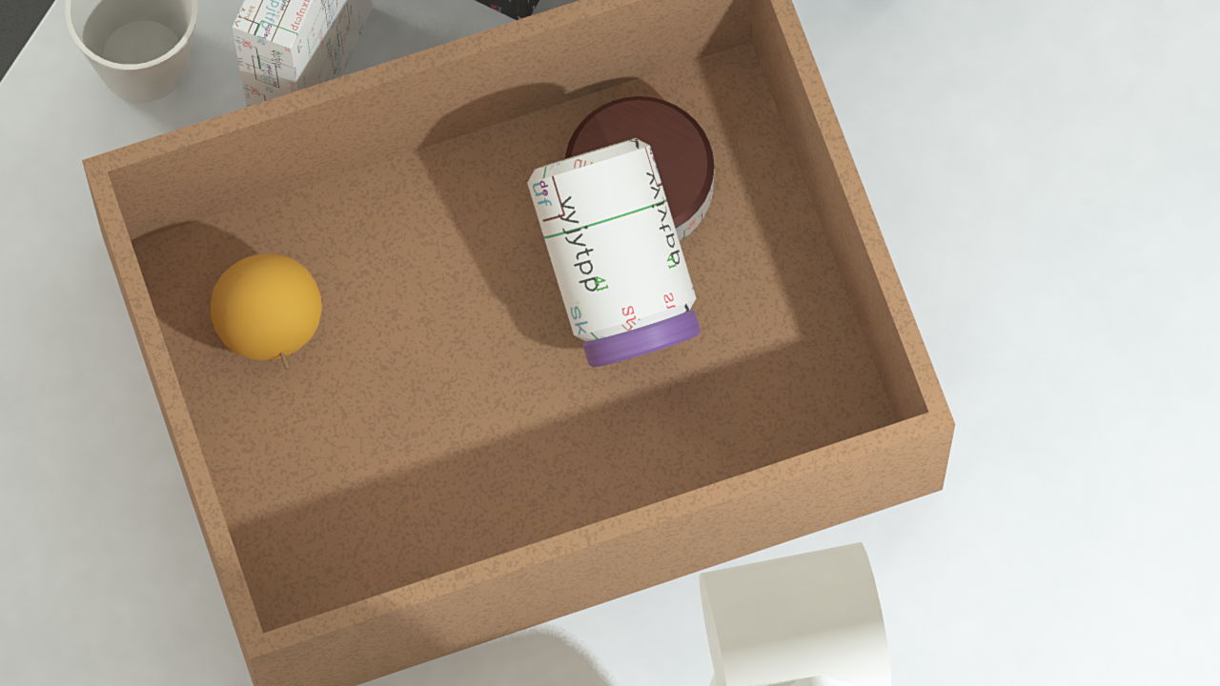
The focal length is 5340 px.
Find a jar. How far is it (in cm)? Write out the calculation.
Pixel: (615, 252)
Endpoints: (585, 154), (646, 352)
Size in pixels = sqrt((646 - 585)**2 + (352 - 154)**2) = 207 px
True size ~ 11.4 cm
Depth = focal length * true size / size in pixels = 5340 * 11.4 / 207 = 294.1 cm
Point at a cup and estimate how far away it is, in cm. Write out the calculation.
Pixel: (135, 43)
Endpoints: (81, 50), (190, 50)
Size in pixels = 190 - 81 = 109 px
True size ~ 6.1 cm
Depth = focal length * true size / size in pixels = 5340 * 6.1 / 109 = 298.8 cm
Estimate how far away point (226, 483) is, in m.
2.995
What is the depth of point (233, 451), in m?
3.001
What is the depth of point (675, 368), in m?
3.017
